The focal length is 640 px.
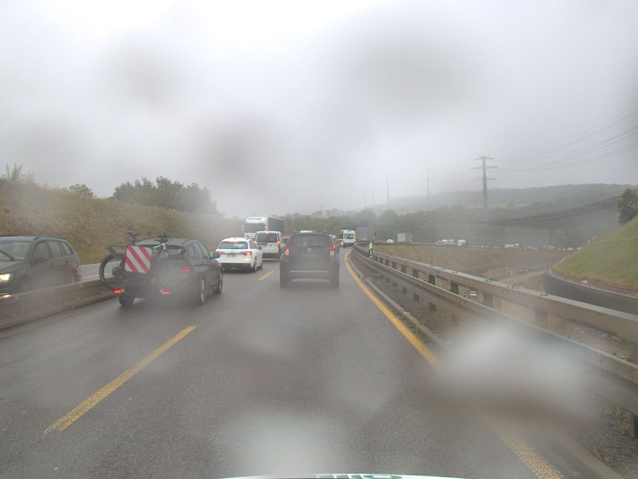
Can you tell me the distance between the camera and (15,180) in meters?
56.5

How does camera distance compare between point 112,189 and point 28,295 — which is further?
point 112,189

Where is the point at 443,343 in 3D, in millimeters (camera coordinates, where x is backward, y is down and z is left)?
(-8960, 1373, -1725)

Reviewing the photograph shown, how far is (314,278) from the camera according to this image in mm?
19241

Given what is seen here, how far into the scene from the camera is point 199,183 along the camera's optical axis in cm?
1284

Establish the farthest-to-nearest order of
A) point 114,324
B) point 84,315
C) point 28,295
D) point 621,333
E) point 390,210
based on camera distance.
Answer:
point 390,210, point 84,315, point 114,324, point 28,295, point 621,333

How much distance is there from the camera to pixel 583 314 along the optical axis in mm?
5525

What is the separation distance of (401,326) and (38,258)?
806 cm

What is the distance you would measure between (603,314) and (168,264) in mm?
9295

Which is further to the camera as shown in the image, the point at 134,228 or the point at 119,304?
the point at 134,228

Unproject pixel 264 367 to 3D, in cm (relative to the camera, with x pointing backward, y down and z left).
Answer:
(-754, 143, 64)

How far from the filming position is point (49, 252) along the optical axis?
12.0 m

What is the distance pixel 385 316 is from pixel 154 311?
4.49 m

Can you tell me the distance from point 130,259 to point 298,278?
693 centimetres

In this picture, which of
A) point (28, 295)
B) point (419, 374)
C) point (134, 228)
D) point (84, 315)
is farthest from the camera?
point (134, 228)

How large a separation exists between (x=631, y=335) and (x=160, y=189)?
31.8ft

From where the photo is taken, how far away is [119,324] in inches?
486

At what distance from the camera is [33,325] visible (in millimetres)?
11675

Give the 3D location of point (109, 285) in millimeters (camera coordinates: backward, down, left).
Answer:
(-12350, 833, 4018)

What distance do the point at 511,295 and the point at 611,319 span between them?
2.53 meters

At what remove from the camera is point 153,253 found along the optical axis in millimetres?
12639

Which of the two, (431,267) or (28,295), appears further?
(431,267)

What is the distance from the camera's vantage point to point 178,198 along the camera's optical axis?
12637mm
